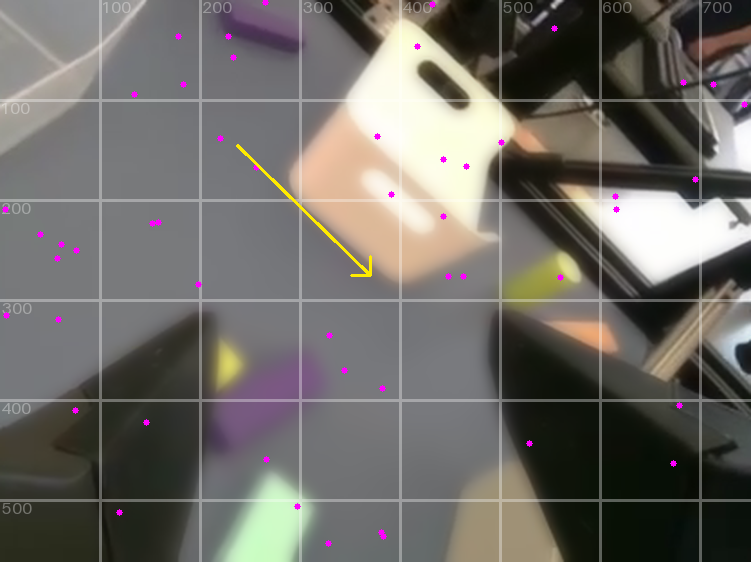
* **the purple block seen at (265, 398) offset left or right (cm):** left: 2.8
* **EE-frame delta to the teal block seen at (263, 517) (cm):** left: 2.6, down: 15.0, forward: 10.7
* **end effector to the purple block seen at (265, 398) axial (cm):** 16.1
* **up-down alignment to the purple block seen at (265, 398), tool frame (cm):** down: 12.4
